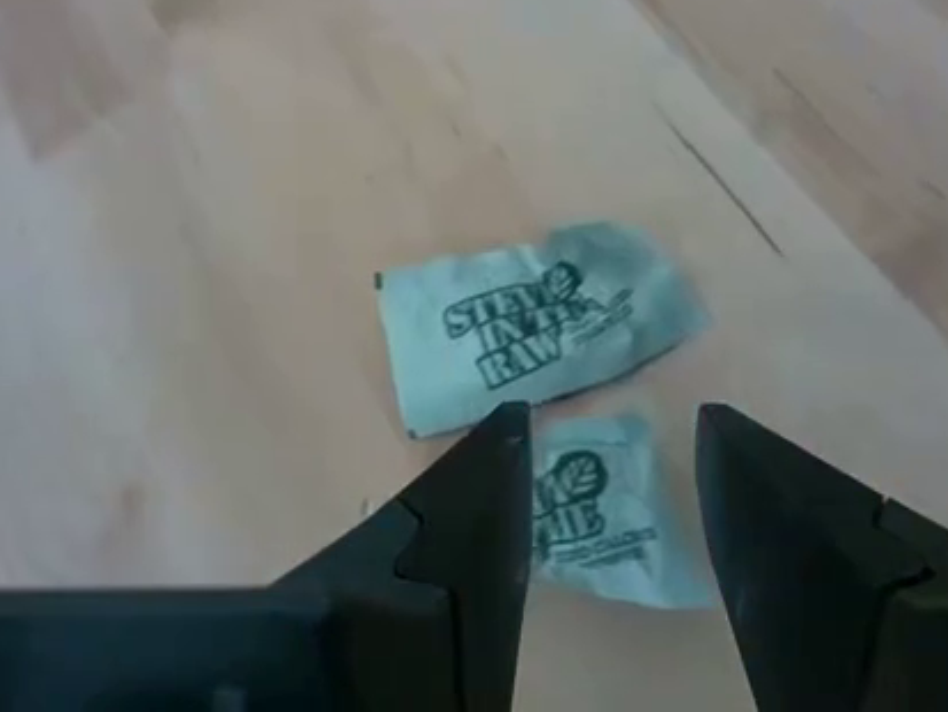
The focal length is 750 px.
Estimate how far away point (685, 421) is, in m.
0.131
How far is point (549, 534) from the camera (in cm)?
11.8
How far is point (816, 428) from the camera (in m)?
0.126
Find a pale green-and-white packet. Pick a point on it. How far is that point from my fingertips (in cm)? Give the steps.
Where the fingertips would meet: at (616, 436), depth ≈ 11.0 cm
Pale green-and-white packet: at (524, 322), depth ≈ 13.6 cm
Forward = object depth - fingertip depth = 13.6 - 11.0 = 2.6 cm
Right of the fingertips ≈ -1.4 cm
Down from the fingertips ≈ -1.6 cm
Total distance = √(forward² + right² + down²) = √(2.6² + (-1.4)² + (-1.6)²) = 3.4 cm
